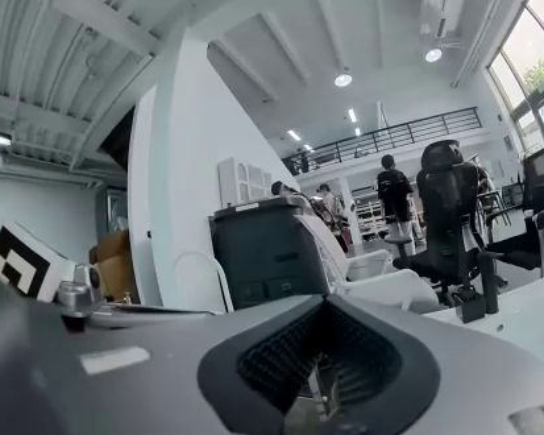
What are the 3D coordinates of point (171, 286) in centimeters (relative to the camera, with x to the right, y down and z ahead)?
(-49.3, 33.4, 95.0)

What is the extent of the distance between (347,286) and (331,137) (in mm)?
6280

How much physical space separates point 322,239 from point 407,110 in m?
6.095

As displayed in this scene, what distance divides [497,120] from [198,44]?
614.2 centimetres

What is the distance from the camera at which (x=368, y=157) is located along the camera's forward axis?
5.122 m

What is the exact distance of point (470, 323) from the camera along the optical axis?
0.323m

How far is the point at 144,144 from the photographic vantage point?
5.765 ft

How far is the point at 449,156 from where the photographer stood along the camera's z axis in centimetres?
75.0

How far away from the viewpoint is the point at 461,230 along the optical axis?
0.768 metres

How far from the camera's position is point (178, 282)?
921mm

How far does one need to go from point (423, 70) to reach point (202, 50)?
629.8 centimetres

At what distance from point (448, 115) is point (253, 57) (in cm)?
596.1

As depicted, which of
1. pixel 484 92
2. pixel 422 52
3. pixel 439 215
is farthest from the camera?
pixel 422 52

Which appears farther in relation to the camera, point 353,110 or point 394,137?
point 353,110

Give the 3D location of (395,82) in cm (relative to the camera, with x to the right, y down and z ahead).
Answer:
(349.8, -406.1, 431.1)

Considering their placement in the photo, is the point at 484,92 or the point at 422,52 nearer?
the point at 484,92

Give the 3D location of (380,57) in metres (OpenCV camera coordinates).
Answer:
(2.807, -4.557, 3.968)

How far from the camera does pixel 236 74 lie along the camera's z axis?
16.792 feet

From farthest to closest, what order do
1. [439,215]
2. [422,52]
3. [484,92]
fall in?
[422,52], [484,92], [439,215]

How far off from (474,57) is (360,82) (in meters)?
3.316

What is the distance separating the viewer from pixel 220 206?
249.1 centimetres

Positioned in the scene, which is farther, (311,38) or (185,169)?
(311,38)

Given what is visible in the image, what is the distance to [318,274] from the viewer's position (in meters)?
1.063
